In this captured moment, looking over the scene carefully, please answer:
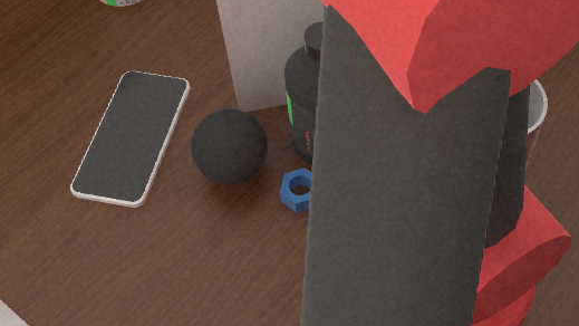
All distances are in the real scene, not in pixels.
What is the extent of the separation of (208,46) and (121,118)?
0.12m

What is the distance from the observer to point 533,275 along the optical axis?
507 millimetres

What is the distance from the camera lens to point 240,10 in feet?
1.98

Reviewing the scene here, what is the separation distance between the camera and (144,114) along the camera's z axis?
713mm

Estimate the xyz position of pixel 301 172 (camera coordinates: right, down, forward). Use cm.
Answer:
(1.1, 0.8, 65.6)

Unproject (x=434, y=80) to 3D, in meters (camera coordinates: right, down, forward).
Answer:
(0.047, -0.026, 0.237)

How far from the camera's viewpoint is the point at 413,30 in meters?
0.21

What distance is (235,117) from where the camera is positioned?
0.63 m

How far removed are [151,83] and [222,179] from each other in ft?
0.50

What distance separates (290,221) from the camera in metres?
0.65

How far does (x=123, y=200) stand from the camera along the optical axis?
2.177ft

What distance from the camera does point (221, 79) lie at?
741 mm

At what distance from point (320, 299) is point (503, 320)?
301mm
